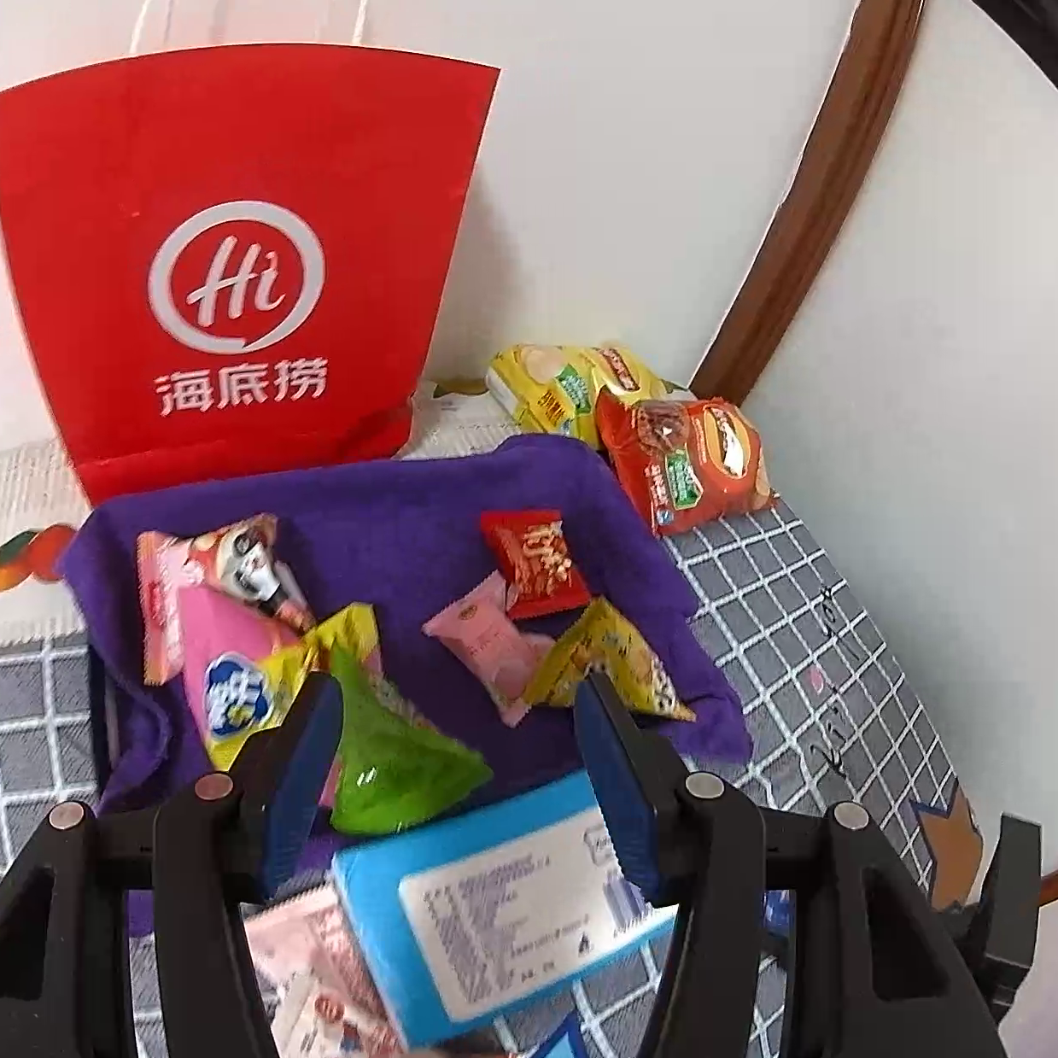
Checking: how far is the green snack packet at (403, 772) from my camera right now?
About 7.1 inches
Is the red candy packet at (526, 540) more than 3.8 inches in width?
No
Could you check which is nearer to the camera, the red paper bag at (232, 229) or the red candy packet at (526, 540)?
The red paper bag
